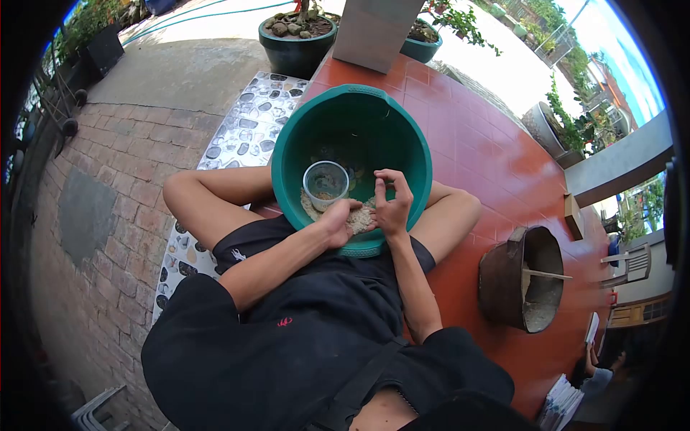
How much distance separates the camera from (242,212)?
1.551 ft

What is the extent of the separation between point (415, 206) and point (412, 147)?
13.8 cm

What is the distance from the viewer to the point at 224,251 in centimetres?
42.0

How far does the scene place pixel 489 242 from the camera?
2.216 feet

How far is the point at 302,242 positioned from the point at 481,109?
1107mm

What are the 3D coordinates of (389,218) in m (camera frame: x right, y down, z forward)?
(0.088, 0.008, 0.409)

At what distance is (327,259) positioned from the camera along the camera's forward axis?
41.4cm

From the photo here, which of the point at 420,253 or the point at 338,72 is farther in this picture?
the point at 338,72

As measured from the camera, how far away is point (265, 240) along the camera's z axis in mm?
434

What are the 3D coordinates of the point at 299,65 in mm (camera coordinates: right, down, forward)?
(-198, -688, 834)

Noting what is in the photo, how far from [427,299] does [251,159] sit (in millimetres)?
717

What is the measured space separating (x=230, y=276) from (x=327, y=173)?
34.2 cm

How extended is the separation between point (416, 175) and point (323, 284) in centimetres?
31.7

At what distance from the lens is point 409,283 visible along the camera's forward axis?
422mm

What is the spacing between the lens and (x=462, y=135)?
2.626 ft

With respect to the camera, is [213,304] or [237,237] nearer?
[213,304]

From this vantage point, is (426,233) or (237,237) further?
(426,233)

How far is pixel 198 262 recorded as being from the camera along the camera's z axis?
2.035ft

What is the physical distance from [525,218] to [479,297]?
1.815ft

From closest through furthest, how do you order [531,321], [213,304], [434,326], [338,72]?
[213,304]
[434,326]
[531,321]
[338,72]

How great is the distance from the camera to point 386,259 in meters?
0.474

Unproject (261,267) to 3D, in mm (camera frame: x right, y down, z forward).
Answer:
(-142, 92, 358)

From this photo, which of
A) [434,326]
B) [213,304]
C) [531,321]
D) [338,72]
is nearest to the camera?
[213,304]
